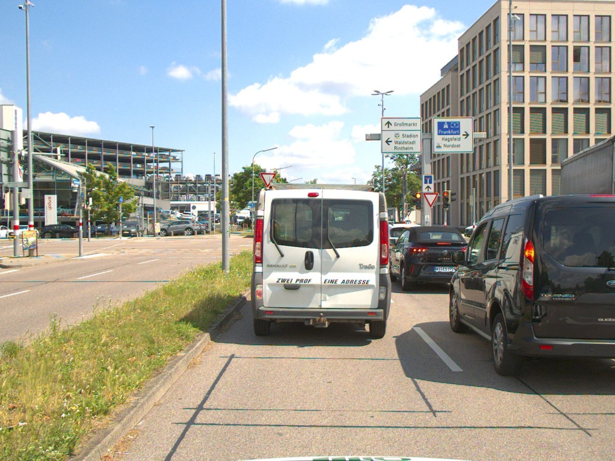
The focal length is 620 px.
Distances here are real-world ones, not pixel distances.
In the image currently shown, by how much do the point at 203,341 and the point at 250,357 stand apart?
0.63 m

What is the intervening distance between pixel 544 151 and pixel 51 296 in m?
69.2

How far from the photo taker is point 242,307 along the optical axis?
11410mm

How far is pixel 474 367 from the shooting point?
22.1 ft

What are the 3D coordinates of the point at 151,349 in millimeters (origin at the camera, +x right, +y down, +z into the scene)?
(-1685, 1229, 6772)

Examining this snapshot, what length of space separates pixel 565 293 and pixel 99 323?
236 inches

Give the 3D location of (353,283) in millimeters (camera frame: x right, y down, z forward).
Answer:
(596, 660, 8034)

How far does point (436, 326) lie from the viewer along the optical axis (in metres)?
9.56

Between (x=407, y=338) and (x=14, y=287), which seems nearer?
(x=407, y=338)

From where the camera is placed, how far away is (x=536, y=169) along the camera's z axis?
241 feet

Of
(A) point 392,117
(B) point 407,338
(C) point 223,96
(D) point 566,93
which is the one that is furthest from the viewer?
(D) point 566,93

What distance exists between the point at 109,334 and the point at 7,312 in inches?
196

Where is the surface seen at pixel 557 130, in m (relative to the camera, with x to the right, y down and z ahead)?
(30.12, -11.48, 73.59)

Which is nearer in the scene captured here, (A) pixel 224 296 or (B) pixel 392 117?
(A) pixel 224 296

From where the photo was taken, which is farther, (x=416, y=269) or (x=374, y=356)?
(x=416, y=269)

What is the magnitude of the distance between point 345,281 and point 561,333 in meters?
2.95

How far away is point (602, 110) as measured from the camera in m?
73.7

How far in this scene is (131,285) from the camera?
51.9 feet

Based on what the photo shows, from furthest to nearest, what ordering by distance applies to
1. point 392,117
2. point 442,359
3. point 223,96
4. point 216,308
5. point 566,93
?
point 566,93, point 392,117, point 223,96, point 216,308, point 442,359

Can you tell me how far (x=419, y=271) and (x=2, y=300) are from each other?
9069 millimetres

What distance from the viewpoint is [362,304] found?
802 centimetres

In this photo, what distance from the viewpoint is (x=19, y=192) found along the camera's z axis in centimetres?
3199

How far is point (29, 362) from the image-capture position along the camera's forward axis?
5.95 metres
